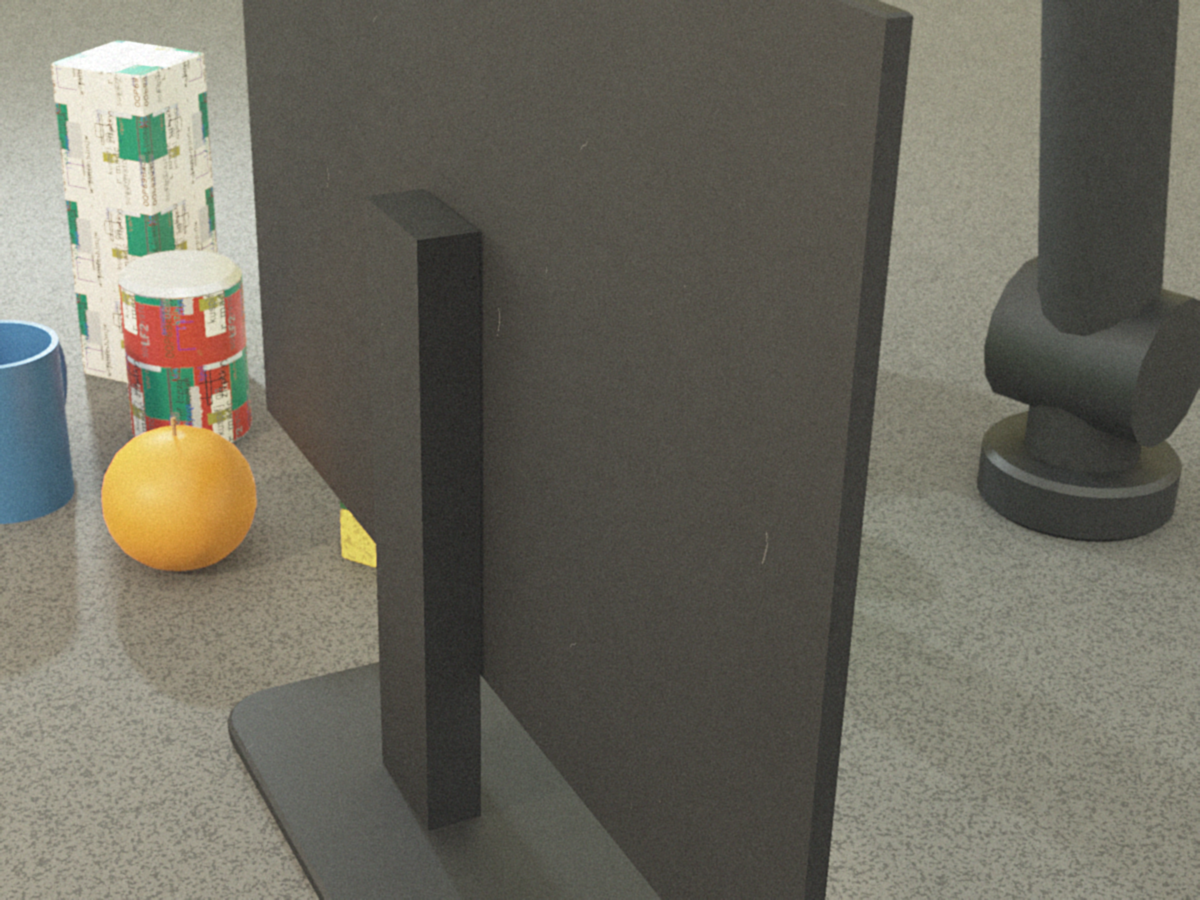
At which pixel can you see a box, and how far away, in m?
(130, 175), 1.167 m

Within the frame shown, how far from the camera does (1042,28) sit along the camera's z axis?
97.0 centimetres

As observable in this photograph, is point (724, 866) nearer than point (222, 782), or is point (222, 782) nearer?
point (724, 866)

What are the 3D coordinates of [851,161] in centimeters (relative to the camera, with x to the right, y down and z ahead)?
(6.4, -7.3, 46.8)

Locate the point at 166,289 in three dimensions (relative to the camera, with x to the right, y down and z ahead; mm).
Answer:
(-256, -95, 1095)

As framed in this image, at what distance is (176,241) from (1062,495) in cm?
58.2

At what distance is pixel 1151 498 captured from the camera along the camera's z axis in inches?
41.91

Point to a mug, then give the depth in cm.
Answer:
[33,423], 104.3 cm

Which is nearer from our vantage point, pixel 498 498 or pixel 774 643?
pixel 774 643

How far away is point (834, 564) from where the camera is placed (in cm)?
51.0

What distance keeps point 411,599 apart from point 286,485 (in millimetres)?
366

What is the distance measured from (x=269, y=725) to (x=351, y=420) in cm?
14.9

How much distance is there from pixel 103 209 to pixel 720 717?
735 mm

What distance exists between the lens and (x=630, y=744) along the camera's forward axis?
0.657 m

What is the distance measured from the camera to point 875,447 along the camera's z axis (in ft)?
3.866

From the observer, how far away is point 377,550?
2.604ft

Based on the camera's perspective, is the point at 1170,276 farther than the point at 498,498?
Yes

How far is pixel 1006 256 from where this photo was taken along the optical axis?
150.5 cm

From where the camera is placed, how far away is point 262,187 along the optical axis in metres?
0.946
